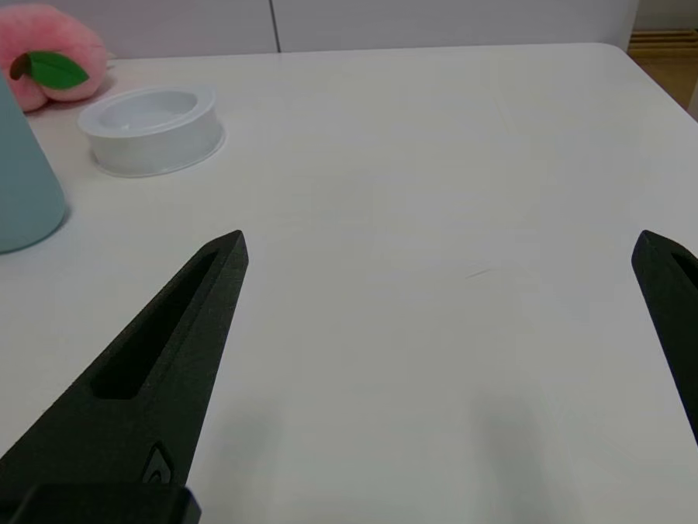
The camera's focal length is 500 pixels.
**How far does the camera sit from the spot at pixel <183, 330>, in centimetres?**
9.6cm

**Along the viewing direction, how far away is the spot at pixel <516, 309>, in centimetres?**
26.8cm

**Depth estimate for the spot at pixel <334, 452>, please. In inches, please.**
8.4in

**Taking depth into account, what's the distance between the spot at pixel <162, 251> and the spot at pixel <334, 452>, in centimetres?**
18.3cm

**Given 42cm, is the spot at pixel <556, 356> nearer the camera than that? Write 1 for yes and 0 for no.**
1

